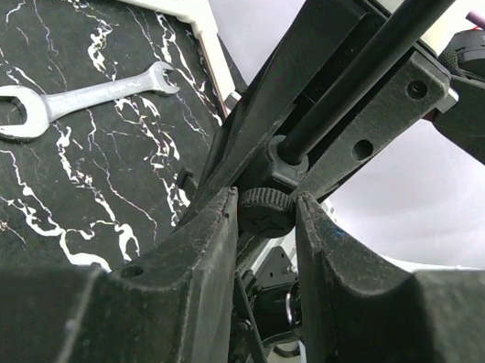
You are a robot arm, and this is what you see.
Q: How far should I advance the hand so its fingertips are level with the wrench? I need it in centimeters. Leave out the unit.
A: 16
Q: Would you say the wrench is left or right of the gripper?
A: left
